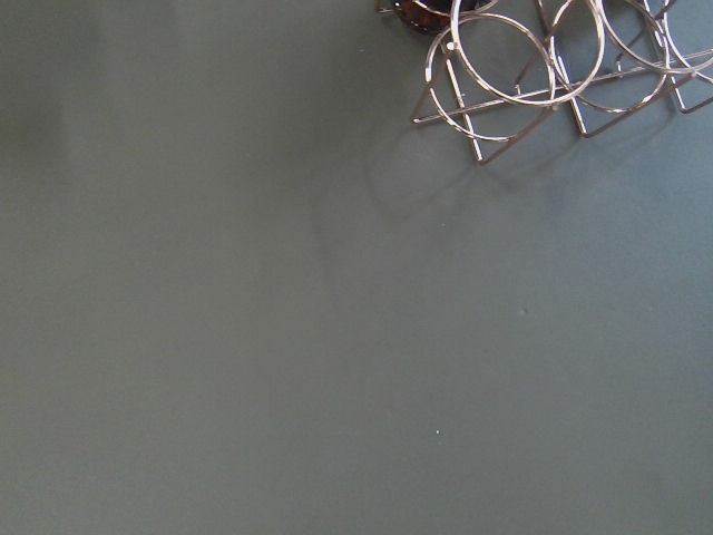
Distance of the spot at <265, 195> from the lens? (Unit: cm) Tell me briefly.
From the viewpoint of this photo, the spot at <265, 195> is 37.1 centimetres away.
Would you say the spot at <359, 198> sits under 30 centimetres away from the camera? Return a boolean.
false
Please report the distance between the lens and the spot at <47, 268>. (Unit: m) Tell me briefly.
The distance between the lens and the spot at <47, 268> is 0.349 metres.
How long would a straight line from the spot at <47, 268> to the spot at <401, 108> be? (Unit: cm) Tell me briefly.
The 3D distance between the spot at <47, 268> and the spot at <401, 108> comes to 27.4 centimetres.
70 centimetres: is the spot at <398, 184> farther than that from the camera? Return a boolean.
false
